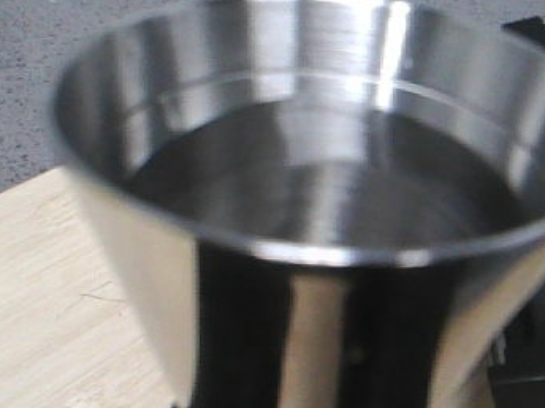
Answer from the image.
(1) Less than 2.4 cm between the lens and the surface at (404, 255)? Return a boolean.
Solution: false
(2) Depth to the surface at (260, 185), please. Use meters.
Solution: It's roughly 0.097 m from the lens.
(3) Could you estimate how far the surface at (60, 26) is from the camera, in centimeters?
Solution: I'd estimate 43.9 cm.
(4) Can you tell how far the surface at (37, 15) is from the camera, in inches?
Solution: About 17.7 in.
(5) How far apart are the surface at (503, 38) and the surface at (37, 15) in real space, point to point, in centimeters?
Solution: I get 40.9 cm.
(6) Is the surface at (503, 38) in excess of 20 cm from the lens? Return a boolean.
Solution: false
